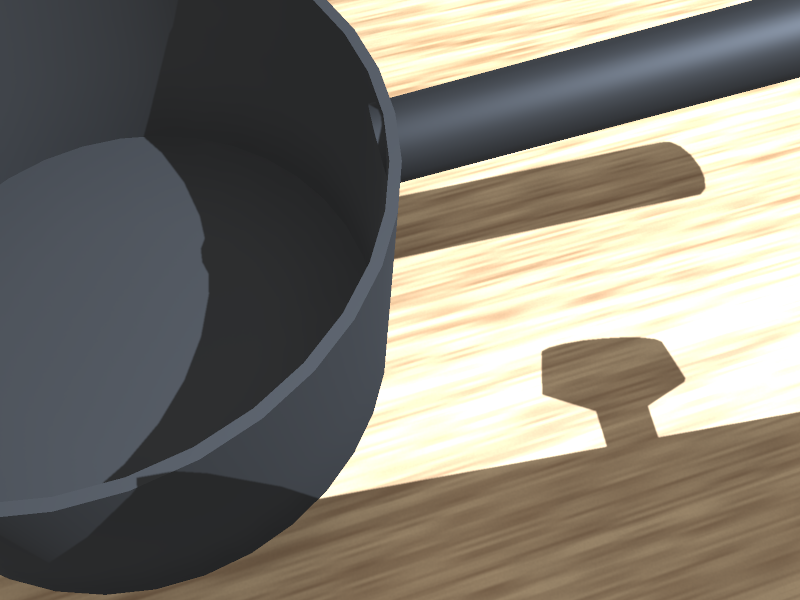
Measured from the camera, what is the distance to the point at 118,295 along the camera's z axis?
0.993 feet

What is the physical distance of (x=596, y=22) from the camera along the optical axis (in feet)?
1.215

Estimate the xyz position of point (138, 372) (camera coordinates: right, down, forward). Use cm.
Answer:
(-8.3, 2.3, 29.0)

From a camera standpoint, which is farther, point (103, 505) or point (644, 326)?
point (644, 326)

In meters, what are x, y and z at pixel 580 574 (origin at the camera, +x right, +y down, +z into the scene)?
(0.053, 0.081, 0.267)

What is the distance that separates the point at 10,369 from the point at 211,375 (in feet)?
0.209

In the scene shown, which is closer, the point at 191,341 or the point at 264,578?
the point at 264,578

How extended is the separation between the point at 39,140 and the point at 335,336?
17.8cm

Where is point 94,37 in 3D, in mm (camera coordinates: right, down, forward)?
(-97, -84, 290)

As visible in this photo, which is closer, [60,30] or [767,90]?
[60,30]

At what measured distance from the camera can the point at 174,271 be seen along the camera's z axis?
12.10 inches

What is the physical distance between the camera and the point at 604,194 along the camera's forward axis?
33.1 centimetres

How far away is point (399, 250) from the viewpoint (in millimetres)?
318

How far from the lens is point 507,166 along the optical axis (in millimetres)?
336

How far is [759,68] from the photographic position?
22.3 centimetres

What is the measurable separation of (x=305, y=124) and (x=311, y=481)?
11.5cm

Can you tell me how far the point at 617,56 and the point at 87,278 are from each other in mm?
186

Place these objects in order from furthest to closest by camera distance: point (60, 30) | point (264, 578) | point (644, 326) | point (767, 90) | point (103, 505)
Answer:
point (767, 90)
point (644, 326)
point (60, 30)
point (264, 578)
point (103, 505)

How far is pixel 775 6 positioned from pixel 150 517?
0.190 m

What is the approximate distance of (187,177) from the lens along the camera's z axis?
0.325 metres

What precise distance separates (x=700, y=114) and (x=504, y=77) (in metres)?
0.154

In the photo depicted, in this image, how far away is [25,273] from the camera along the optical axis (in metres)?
0.306

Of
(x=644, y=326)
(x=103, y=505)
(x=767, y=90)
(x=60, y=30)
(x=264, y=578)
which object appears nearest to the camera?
(x=103, y=505)
